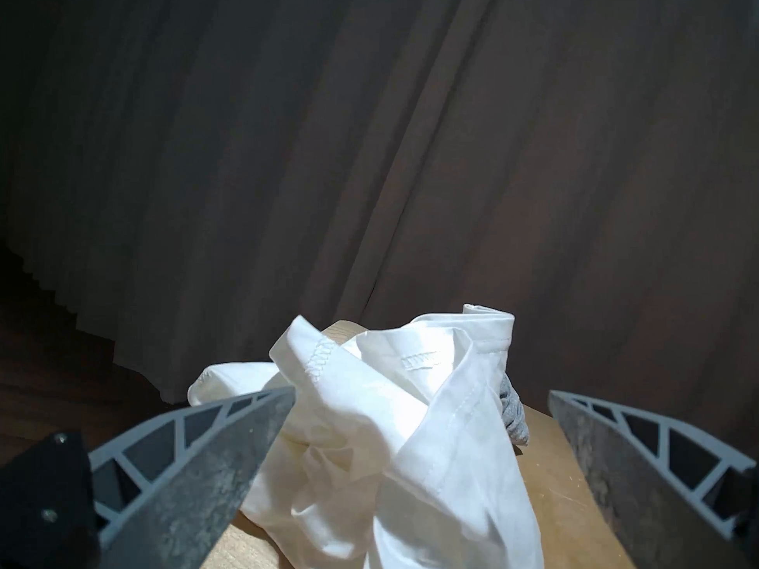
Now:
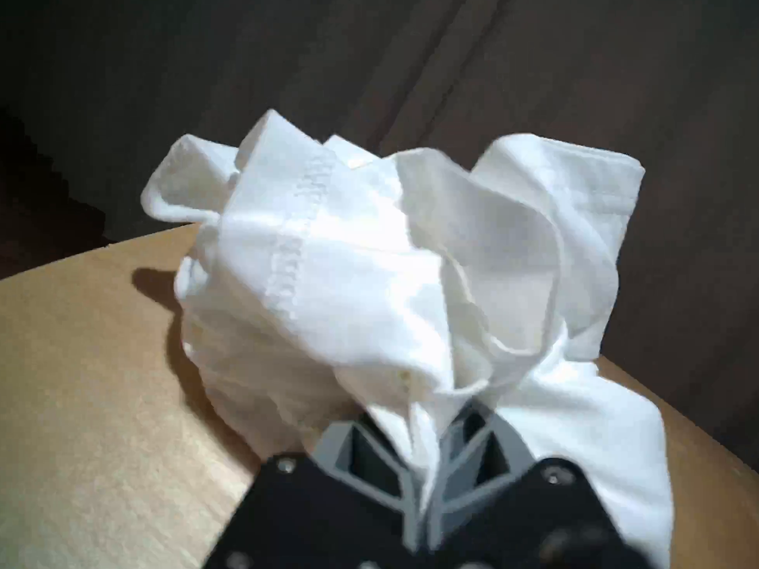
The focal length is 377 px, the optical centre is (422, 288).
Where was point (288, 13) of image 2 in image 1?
[262, 151]
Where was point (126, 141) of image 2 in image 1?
[128, 274]
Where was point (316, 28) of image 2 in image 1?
[288, 163]
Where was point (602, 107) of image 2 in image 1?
[540, 192]
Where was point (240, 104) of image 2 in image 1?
[230, 234]
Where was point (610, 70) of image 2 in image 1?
[540, 159]
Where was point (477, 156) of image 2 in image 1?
[442, 251]
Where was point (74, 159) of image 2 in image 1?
[78, 292]
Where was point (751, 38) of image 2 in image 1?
[664, 98]
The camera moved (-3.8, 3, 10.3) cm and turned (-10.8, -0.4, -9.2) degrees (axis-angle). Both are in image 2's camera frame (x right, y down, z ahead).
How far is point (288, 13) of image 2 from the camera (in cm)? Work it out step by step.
Match in image 1: (262, 151)
Lens distortion: too large to triangulate
Depth by eye ≈ 82.8 cm
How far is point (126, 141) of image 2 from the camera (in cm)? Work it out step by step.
Match in image 1: (128, 274)
Lens distortion: too large to triangulate
Depth by eye ≈ 102.6 cm
